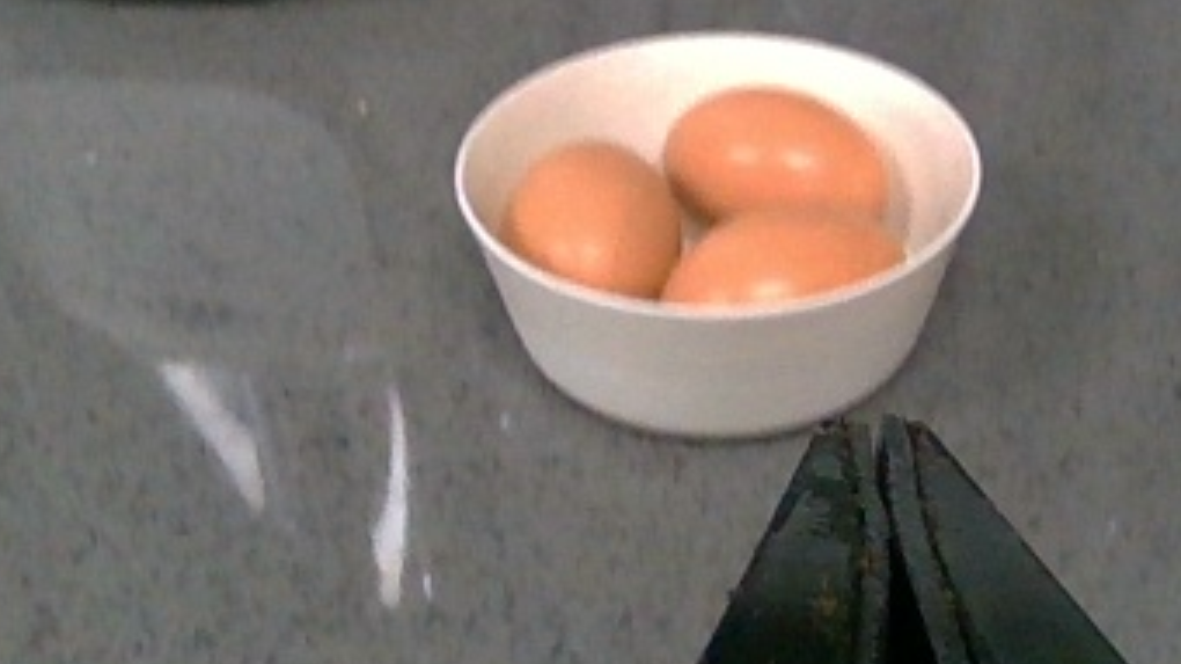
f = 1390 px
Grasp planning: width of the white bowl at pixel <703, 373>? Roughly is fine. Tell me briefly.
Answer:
Measured across, the white bowl at pixel <703, 373> comes to 11 centimeters.
